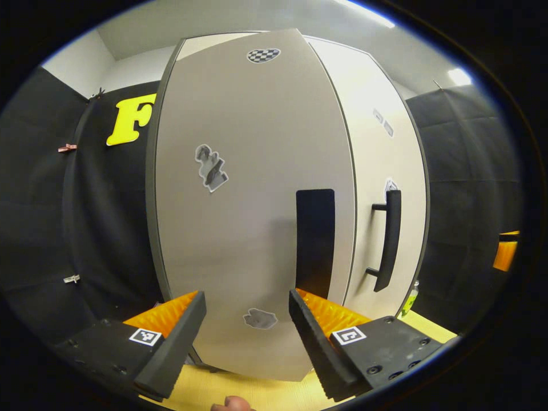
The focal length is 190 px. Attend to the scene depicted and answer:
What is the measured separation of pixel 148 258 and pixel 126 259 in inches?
4.80

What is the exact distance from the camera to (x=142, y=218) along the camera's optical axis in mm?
653

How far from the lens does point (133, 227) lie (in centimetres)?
63.2

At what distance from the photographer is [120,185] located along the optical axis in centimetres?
59.8

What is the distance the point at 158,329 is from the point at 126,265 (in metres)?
0.857

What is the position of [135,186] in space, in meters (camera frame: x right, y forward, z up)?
(-0.607, 0.634, 0.098)

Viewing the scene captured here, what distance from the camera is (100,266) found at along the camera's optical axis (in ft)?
1.735

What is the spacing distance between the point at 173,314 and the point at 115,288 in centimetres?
94.0

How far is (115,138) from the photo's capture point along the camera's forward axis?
1.853 ft

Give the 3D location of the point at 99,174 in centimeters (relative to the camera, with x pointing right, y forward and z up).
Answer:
(-80.0, 53.9, 17.5)

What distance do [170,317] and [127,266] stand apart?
0.848 meters

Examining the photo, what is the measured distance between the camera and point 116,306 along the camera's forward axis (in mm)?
536

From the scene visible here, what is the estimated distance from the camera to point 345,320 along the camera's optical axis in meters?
0.085

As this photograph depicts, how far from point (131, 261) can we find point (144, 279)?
122 mm

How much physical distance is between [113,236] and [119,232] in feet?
0.137

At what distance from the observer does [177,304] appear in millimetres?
101

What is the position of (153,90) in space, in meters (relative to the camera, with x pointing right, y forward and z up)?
(-0.609, 0.626, 0.720)

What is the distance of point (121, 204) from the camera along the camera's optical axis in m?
0.605
